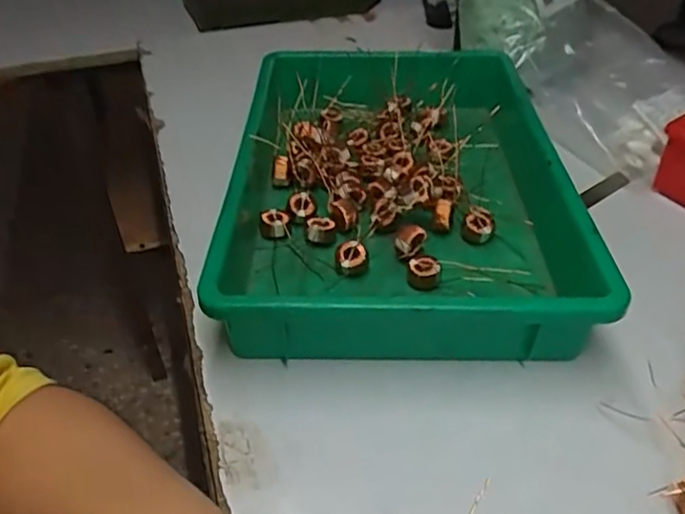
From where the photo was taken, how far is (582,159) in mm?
546

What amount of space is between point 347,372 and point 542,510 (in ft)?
0.436

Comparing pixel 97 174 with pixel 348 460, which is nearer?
pixel 348 460

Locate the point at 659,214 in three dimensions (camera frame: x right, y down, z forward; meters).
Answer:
(0.266, -0.036, 0.503)

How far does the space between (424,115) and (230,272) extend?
0.247 metres

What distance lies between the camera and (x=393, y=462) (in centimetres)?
32.7

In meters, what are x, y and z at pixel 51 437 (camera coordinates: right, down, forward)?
(-0.145, 0.090, 0.299)

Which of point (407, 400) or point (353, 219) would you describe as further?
point (353, 219)

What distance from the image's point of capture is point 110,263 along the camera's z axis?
5.214 feet

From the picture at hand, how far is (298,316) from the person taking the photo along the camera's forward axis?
34.1cm

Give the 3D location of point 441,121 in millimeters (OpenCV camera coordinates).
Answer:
(96, -131, 580)

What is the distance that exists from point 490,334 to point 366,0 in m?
0.656

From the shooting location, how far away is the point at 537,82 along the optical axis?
0.630 metres

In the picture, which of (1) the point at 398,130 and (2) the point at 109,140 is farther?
(2) the point at 109,140

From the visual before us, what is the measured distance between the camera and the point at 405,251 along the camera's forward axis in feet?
1.443

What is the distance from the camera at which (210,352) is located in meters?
0.389

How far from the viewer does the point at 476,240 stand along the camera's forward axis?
0.465 metres

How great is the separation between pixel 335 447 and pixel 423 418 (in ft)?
0.174

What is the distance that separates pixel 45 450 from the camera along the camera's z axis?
0.292 meters

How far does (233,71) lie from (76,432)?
708mm

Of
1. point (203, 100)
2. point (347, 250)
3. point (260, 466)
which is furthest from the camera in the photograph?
point (203, 100)

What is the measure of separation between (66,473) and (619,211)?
0.459 m

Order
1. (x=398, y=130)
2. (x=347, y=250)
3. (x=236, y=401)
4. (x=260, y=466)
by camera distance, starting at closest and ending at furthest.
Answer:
(x=260, y=466) < (x=236, y=401) < (x=347, y=250) < (x=398, y=130)
